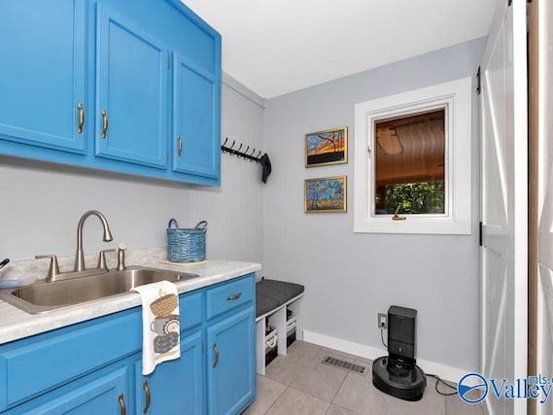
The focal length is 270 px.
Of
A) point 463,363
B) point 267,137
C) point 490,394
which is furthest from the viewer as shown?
point 267,137

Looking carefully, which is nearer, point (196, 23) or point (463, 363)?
point (196, 23)

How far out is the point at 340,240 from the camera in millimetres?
2531

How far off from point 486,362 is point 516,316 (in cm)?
92

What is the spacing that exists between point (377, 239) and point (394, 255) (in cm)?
18

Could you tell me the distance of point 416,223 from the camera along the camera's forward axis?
2220mm

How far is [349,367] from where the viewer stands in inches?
87.0

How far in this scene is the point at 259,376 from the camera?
2.05m

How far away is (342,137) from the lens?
100.0 inches

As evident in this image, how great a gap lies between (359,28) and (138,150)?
5.55ft

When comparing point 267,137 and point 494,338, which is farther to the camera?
point 267,137

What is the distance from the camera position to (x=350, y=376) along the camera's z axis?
6.85ft

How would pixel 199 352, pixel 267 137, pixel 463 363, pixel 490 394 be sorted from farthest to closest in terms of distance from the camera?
pixel 267 137
pixel 463 363
pixel 490 394
pixel 199 352

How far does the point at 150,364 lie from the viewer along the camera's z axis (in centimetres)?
104

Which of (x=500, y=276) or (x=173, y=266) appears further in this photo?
(x=173, y=266)

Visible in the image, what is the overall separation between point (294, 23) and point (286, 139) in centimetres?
114

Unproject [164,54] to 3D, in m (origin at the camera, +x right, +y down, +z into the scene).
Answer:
(-0.64, -0.87, 1.52)

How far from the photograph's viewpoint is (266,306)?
2088mm

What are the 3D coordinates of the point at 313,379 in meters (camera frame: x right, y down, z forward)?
(0.27, 1.29, 2.04)

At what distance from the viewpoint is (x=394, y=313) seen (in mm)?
2064

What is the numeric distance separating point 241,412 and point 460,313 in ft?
5.56

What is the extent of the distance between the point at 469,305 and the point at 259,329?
5.11ft

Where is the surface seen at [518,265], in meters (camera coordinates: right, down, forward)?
(0.90, 0.22, 1.06)
